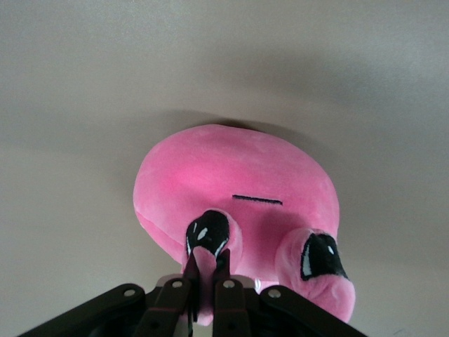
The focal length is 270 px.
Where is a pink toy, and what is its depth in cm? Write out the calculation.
Pixel: (217, 187)
Edges: (142, 226), (338, 221)
Size in pixels = sqrt((338 - 142)**2 + (226 - 221)**2) = 196 px
Physical size ~ 14.8 cm
Distance from the camera = focal length * physical size / size in pixels = 270 * 14.8 / 196 = 20.4 cm
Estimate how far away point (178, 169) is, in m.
0.19
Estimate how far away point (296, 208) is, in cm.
18.5
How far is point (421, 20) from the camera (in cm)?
25.2
